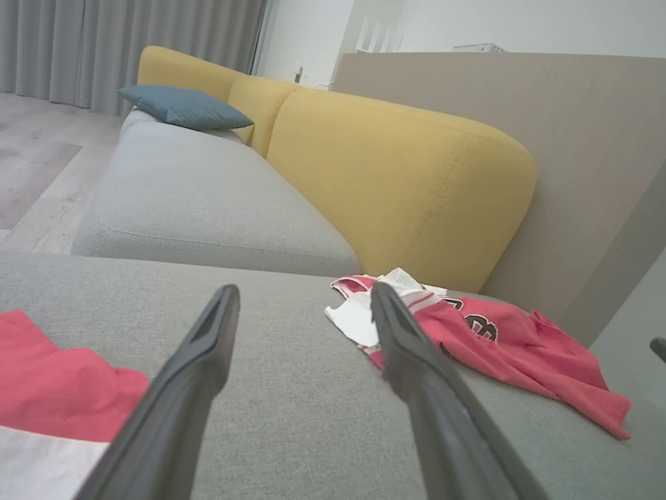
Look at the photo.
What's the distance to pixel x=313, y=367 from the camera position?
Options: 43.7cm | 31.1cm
31.1cm
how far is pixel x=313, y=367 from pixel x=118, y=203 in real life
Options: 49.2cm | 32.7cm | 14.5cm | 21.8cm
49.2cm
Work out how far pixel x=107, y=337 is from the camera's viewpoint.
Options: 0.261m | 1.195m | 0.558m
0.261m
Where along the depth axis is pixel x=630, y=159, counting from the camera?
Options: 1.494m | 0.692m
0.692m
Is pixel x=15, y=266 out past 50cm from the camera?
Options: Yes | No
No
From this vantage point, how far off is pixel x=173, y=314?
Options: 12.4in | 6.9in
12.4in
